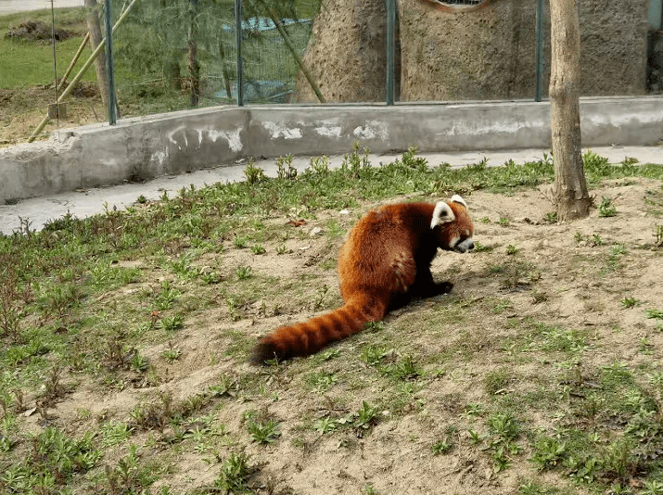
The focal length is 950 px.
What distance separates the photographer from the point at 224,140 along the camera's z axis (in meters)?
13.2

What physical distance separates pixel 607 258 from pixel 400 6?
7347mm

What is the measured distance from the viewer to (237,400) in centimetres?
623

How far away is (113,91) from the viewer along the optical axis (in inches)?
485

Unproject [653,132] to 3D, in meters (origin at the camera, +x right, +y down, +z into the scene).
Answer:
(4.59, -1.65, 13.49)

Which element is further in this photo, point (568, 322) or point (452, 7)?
point (452, 7)

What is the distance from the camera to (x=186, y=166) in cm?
1291

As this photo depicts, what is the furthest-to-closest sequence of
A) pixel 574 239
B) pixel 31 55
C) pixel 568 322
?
pixel 31 55, pixel 574 239, pixel 568 322

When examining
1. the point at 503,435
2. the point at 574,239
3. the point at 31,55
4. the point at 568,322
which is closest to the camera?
the point at 503,435

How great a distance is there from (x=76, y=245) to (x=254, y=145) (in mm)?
4415

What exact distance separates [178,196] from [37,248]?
2.16 meters

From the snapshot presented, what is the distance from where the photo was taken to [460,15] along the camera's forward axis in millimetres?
13929

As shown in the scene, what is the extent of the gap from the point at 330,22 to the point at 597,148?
4236 mm

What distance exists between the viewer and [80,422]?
633cm

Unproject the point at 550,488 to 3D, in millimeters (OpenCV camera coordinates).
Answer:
(1123, 1235, 4859)

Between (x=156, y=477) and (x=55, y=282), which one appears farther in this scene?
(x=55, y=282)

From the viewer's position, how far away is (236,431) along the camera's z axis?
588 cm

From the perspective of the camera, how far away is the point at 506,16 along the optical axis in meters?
13.7

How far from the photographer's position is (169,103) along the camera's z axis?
1292 cm

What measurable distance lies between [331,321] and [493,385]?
1.41 metres

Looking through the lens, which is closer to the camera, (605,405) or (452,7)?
(605,405)

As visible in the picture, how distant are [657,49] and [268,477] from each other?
421 inches

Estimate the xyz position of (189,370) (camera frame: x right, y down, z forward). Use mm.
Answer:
(-1028, 891, 6887)
